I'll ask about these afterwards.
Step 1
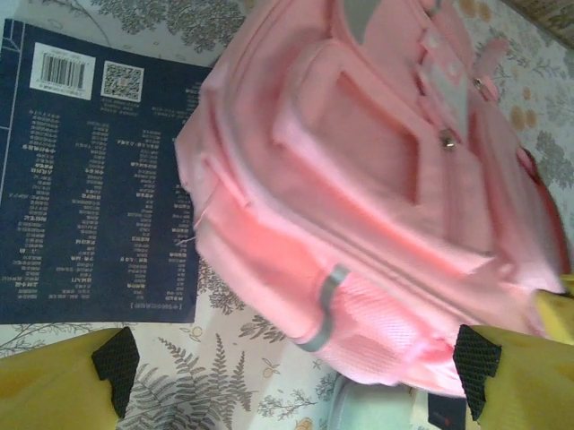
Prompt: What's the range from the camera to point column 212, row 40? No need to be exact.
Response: 11 inches

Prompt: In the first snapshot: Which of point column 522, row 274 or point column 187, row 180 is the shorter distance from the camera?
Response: point column 187, row 180

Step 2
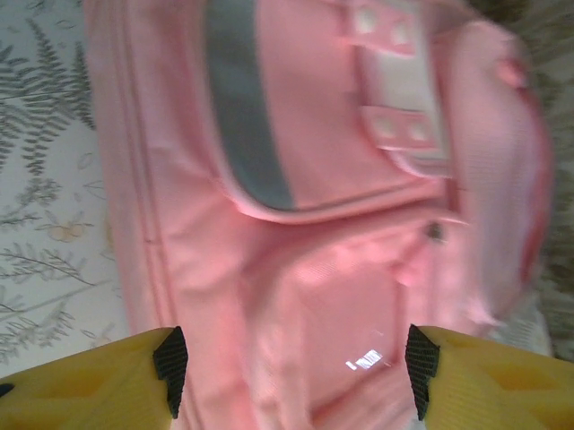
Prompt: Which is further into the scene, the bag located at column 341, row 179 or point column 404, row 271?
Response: point column 404, row 271

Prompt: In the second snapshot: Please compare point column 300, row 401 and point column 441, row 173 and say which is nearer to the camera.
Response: point column 300, row 401

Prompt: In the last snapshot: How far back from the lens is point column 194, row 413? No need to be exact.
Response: 5 inches

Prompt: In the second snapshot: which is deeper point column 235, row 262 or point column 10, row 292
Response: point column 10, row 292

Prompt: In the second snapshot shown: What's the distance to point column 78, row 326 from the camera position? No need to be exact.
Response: 9 inches

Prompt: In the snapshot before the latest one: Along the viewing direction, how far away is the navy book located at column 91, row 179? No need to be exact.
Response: 9 inches

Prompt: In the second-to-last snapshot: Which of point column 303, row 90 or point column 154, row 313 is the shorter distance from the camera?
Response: point column 303, row 90

